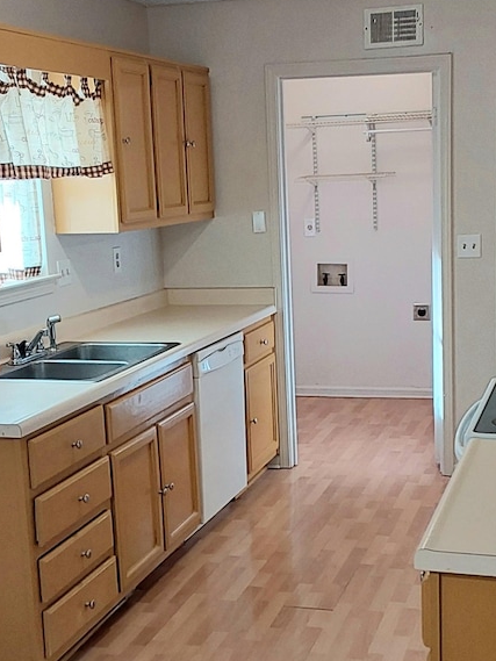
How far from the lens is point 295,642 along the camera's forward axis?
3349mm

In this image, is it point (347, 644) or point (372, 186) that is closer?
point (347, 644)

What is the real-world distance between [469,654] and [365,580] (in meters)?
2.12

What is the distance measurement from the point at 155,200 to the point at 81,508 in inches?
70.0

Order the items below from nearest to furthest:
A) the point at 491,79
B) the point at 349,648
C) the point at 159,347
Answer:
the point at 349,648
the point at 159,347
the point at 491,79

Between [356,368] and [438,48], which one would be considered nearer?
[438,48]

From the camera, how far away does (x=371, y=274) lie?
267 inches

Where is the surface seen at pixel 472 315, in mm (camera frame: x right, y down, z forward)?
(1126, -76, 5003)

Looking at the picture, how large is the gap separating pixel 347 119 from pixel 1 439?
430cm

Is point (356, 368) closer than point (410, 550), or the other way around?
point (410, 550)

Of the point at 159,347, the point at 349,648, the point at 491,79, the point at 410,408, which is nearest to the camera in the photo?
the point at 349,648

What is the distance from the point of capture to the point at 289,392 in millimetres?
5389

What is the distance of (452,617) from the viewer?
5.73 feet

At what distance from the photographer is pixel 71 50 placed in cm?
388

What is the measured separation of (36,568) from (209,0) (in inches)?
125

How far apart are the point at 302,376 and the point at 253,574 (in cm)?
321

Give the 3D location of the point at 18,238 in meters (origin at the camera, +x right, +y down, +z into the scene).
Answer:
(-0.94, -0.37, 4.15)

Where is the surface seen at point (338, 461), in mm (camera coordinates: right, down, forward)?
(498, 722, 5480)

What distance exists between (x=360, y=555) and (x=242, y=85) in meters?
2.48

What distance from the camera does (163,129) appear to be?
4.69 m

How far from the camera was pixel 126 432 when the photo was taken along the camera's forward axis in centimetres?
359

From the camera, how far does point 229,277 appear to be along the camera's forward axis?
5.35m

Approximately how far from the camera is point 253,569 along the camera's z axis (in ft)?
13.2
